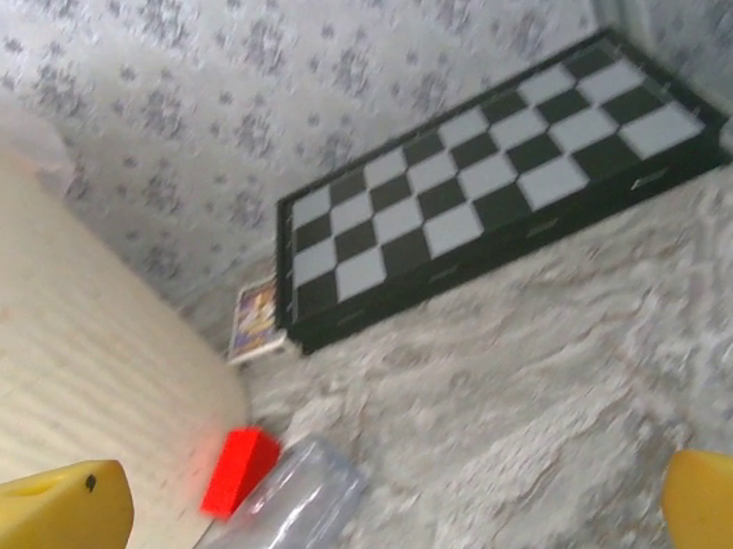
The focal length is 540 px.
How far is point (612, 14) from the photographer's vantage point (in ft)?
1.717

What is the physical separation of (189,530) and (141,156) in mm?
351

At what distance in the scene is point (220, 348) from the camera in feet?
1.721

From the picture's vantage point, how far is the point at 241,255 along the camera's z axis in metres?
0.633

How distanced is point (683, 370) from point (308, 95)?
41.0 cm

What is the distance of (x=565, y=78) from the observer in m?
0.456

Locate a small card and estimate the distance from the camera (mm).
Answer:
(258, 321), 490 mm

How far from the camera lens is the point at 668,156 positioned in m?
0.356

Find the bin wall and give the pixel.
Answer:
(56, 360)

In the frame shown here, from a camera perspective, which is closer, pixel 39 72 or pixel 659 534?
pixel 659 534

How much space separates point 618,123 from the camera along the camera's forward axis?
390 millimetres

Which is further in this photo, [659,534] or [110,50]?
[110,50]

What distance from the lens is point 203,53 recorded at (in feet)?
1.631

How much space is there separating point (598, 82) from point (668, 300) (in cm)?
20.1

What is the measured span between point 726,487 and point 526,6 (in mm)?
550

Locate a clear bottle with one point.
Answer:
(271, 527)

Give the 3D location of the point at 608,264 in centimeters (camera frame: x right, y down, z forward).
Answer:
(16.6, -0.7, 36.3)

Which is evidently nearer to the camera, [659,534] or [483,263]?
[659,534]

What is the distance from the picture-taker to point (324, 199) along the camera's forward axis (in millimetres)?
522

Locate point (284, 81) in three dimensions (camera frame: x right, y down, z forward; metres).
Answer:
(-0.079, -0.186, 0.526)
